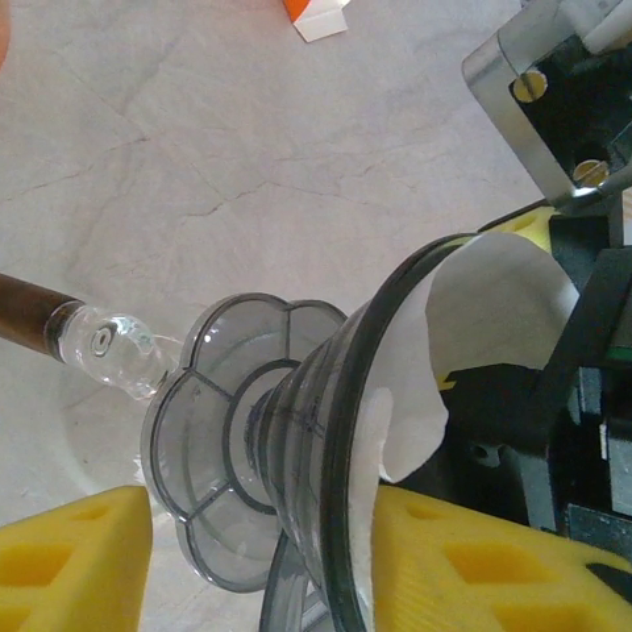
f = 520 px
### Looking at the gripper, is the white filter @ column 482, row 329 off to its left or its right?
Right.

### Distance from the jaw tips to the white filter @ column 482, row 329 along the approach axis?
42 mm.

